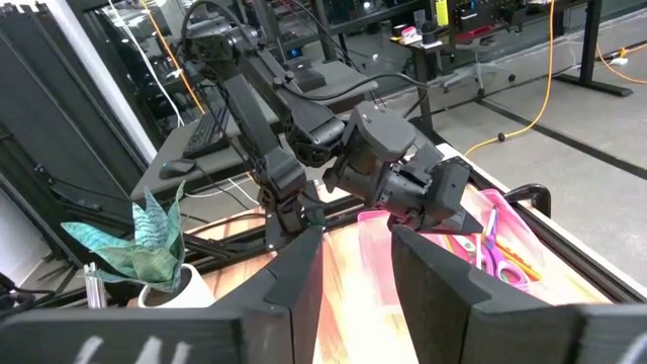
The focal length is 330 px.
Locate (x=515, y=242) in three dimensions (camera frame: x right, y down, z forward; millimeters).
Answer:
(288, 93, 506)

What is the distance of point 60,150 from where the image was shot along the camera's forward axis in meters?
2.388

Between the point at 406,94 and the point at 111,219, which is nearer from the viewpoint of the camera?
the point at 111,219

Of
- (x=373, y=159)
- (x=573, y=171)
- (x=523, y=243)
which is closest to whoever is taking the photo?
(x=373, y=159)

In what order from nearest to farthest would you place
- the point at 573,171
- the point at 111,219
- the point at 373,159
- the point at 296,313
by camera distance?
1. the point at 296,313
2. the point at 373,159
3. the point at 111,219
4. the point at 573,171

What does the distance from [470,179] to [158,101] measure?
144.06 inches

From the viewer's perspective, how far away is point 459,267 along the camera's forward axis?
0.074 meters

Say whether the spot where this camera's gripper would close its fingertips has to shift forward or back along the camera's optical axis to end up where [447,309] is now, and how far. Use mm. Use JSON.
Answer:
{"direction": "back", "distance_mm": 43}

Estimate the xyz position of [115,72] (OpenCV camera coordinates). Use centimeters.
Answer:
(-207.4, -106.4, 314.4)

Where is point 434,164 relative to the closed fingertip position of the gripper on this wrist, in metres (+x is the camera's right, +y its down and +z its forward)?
(0.136, -0.044, 0.350)

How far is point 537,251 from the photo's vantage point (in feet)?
1.546

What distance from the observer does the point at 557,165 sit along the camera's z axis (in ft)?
6.572

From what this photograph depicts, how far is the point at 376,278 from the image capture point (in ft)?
1.739

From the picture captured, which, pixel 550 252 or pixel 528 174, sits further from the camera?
pixel 528 174

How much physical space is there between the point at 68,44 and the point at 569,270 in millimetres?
3583

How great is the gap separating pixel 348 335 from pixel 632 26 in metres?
4.835

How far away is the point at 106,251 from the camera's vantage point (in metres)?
0.422

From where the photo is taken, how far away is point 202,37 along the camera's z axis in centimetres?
45.3

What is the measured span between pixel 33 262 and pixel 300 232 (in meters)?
3.058

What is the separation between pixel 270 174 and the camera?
555mm

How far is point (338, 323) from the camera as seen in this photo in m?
0.479

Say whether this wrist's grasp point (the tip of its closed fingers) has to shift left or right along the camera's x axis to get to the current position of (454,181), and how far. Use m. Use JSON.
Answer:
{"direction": "right", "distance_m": 0.139}

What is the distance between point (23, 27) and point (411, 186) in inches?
127.54

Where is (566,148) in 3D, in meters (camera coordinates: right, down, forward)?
(1.551, -0.223, 2.127)

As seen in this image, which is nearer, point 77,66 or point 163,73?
point 77,66

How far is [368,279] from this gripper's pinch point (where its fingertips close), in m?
0.450

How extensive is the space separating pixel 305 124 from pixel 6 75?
9.246 ft
